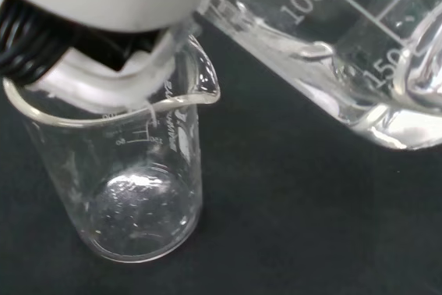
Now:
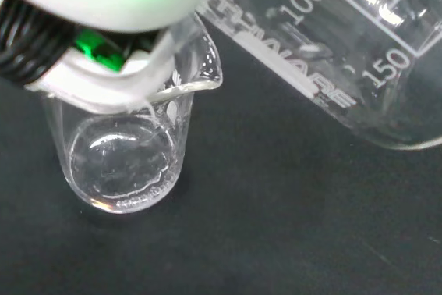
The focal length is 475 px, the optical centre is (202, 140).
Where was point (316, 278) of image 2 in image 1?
out of view
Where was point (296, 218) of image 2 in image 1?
[339, 259]
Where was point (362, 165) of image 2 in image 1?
[414, 192]
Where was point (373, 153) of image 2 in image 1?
[427, 177]
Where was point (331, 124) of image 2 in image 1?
[372, 149]
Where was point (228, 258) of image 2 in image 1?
out of view
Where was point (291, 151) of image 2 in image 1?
[327, 182]
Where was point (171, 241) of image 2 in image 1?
[190, 292]
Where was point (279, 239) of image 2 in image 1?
[319, 284]
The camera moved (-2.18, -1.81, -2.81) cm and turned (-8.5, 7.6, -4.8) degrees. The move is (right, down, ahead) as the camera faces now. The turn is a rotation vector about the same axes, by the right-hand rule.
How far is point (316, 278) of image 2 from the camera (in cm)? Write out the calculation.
In image 1: out of view, so can't triangulate
Depth by eye ≈ 24.2 cm
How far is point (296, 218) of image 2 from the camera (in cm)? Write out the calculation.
In image 1: (339, 259)
Lens distortion: small
Without the rotation = (339, 259) rotated by (8.5, -7.6, 4.8) degrees = (263, 192)
Shift in x = 263 - 296 = -33 px
Pixels from centre = 263 - 202 = 61 px
Depth = (focal length · move right - pixels from centre · move ahead) / shift = (475 · (-2.18) - 61 · (-2.81)) / (-33) = (-1035.5 - (-171.41)) / (-33) = -864.09 / (-33) = 26.2 cm
